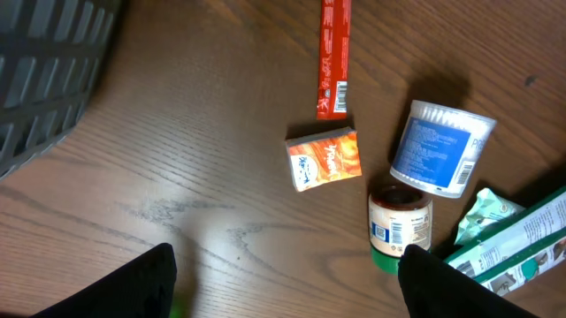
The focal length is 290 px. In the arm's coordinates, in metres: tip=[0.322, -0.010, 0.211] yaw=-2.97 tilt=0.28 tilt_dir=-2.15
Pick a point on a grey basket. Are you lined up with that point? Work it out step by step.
Grey basket: at (56, 31)
Going straight down, the gripper lands at: (244, 138)
Offset right in the picture ≈ -0.105 m
Offset up in the picture ≈ 0.083 m
Picture right, in the arm's axes = (cos(yaw), sin(yaw)) = (cos(-2.97), sin(-2.97)) = (-0.985, -0.171)
Picture up, in the arm's axes = (-sin(yaw), cos(yaw)) = (0.171, -0.985)
Move = offset right × picture right + offset up × picture up = -0.105 × (-0.985, -0.171) + 0.083 × (0.171, -0.985) = (0.118, -0.064) m
Target = tip + move = (0.322, -0.010) + (0.118, -0.064) = (0.440, -0.074) m
Distance to move = √(0.118² + (-0.064)²) = 0.134 m
Lined up (within 0.02 m)? 0.134 ≥ 0.02, so no
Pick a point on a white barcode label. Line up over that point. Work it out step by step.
White barcode label: at (340, 84)
Going straight down, the gripper lands at: (244, 138)
Offset right in the picture ≈ 0.100 m
Offset up in the picture ≈ 0.058 m
Picture right, in the arm's axes = (cos(yaw), sin(yaw)) = (cos(-2.97), sin(-2.97)) = (-0.985, -0.171)
Picture up, in the arm's axes = (-sin(yaw), cos(yaw)) = (0.171, -0.985)
Move = offset right × picture right + offset up × picture up = 0.100 × (-0.985, -0.171) + 0.058 × (0.171, -0.985) = (-0.089, -0.074) m
Target = tip + move = (0.322, -0.010) + (-0.089, -0.074) = (0.233, -0.084) m
Distance to move = √((-0.089)² + (-0.074)²) = 0.116 m
Lined up before the move (within 0.02 m)? 0.116 ≥ 0.02, so no
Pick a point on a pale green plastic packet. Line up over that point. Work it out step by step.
Pale green plastic packet: at (493, 208)
Going straight down, the gripper lands at: (244, 138)
Offset right in the picture ≈ 0.312 m
Offset up in the picture ≈ -0.093 m
Picture right, in the arm's axes = (cos(yaw), sin(yaw)) = (cos(-2.97), sin(-2.97)) = (-0.985, -0.171)
Picture up, in the arm's axes = (-sin(yaw), cos(yaw)) = (0.171, -0.985)
Move = offset right × picture right + offset up × picture up = 0.312 × (-0.985, -0.171) + (-0.093) × (0.171, -0.985) = (-0.323, 0.038) m
Target = tip + move = (0.322, -0.010) + (-0.323, 0.038) = (-0.001, 0.028) m
Distance to move = √((-0.323)² + 0.038²) = 0.325 m
Lined up before the move (within 0.02 m)? 0.325 ≥ 0.02, so no
